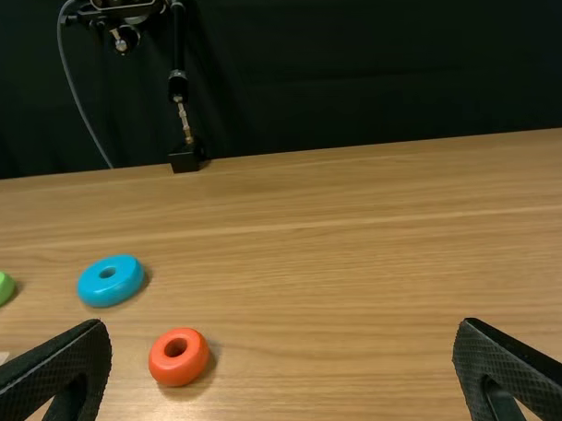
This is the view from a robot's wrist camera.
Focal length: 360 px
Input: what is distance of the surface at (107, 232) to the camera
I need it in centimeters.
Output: About 46.4 centimeters from the camera.
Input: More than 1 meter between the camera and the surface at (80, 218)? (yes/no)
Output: No
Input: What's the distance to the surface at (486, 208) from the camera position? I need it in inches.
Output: About 15.9 inches.
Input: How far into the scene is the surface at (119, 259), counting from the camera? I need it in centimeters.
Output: Roughly 37.4 centimeters.
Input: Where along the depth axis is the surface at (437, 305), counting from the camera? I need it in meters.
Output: Depth: 0.295 meters.
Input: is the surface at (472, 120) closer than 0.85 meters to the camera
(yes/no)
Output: Yes
